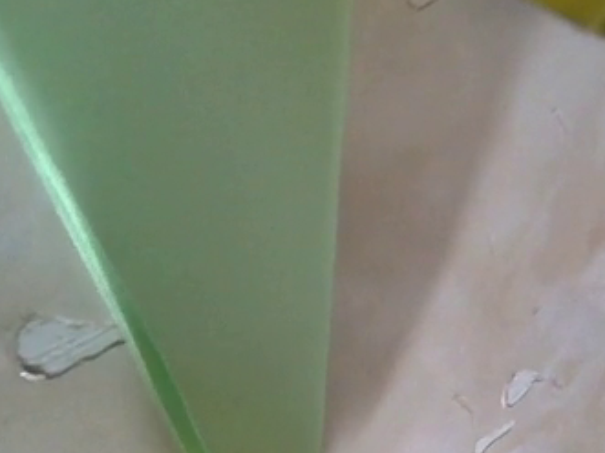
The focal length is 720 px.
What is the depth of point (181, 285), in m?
0.07
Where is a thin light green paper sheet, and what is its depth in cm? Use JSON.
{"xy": [150, 0], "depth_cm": 5.2}
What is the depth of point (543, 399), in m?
0.13
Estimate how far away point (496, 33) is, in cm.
8.7
